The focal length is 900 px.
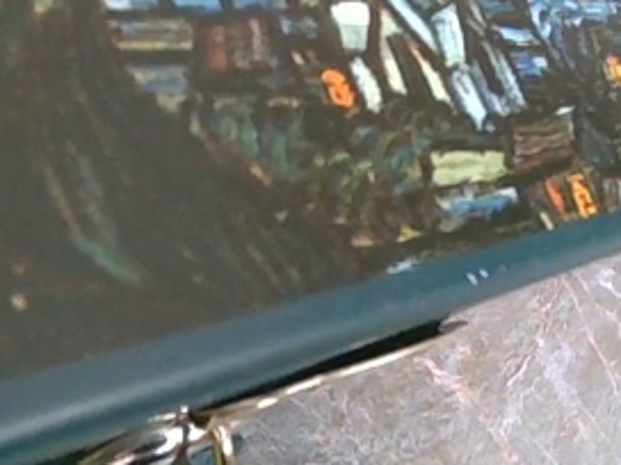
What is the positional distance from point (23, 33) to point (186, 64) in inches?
0.44

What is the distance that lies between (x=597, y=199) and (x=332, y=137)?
0.030 meters

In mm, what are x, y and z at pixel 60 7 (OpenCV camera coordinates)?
(-16, -14, 56)

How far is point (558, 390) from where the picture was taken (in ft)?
0.596

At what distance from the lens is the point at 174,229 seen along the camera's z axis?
5.6 centimetres

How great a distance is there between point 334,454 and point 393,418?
1.5 cm

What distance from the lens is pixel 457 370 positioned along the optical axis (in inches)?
6.54

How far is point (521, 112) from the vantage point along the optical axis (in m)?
0.080

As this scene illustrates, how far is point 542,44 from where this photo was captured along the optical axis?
84 millimetres

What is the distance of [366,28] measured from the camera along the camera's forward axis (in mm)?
71

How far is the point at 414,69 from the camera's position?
0.240 ft

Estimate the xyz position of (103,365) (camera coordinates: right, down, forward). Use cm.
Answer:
(-1.2, 0.8, 5.1)

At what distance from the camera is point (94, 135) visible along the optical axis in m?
0.054

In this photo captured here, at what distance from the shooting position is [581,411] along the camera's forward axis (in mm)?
184

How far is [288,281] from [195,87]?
0.014 metres

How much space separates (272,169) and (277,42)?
1.0 centimetres

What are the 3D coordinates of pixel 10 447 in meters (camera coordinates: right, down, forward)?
(-0.016, 0.012, 0.048)
